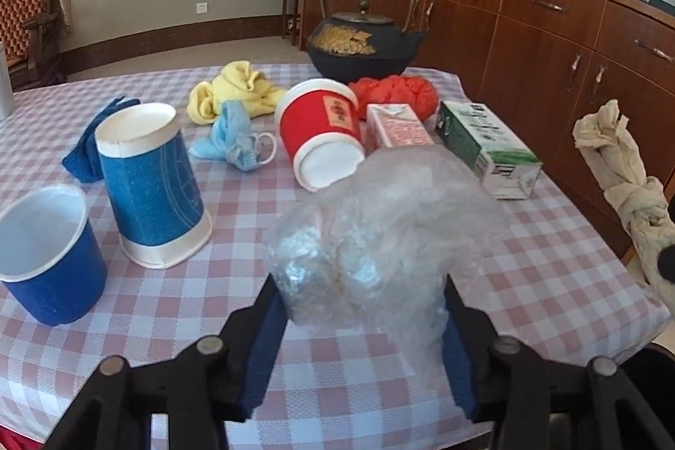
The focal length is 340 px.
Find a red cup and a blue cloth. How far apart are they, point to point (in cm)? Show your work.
Red cup: at (317, 124), depth ≈ 24.3 cm
Blue cloth: at (230, 142), depth ≈ 26.9 cm
Difference in the image plane ≈ 7.6 cm
Depth difference = 26.9 - 24.3 = 2.6 cm
Straight-line distance = √(difference in the image plane² + depth difference²) = √(7.6² + 2.6²) = 8.0 cm
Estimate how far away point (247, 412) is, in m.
0.062
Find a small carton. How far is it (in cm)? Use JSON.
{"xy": [477, 137], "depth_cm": 28.5}
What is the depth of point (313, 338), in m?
0.165
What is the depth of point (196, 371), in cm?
6.4
